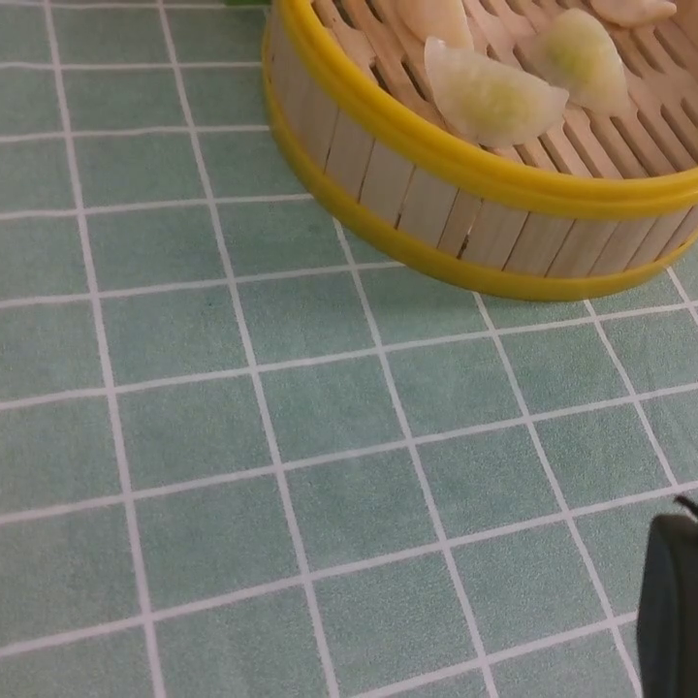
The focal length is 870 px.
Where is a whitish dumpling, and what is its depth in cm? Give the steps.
Pixel: (498, 105)
Opposite edges: (427, 77), (551, 126)
Size in the image = √((551 − 427)² + (126 − 77)²) = 133 px
Actual size ≈ 5.6 cm
Depth = focal length × actual size / size in the image = 870 × 5.6 / 133 = 36.6 cm
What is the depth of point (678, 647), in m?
0.088
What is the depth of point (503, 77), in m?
0.351
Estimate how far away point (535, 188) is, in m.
0.309
